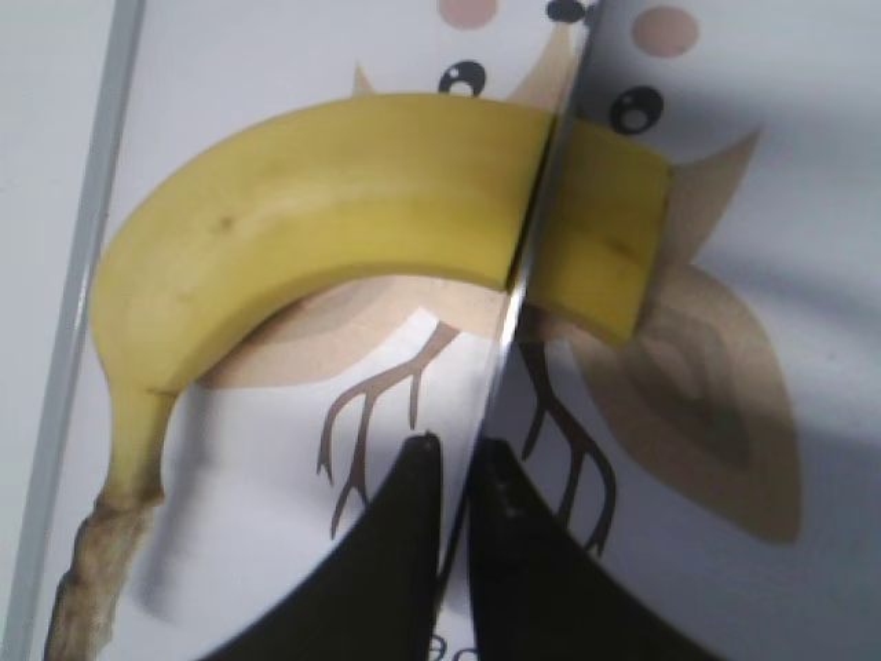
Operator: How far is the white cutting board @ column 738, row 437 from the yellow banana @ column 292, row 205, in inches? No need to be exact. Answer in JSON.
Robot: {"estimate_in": 4}
